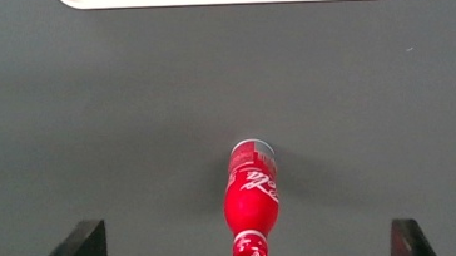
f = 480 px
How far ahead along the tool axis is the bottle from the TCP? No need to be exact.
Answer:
27 cm
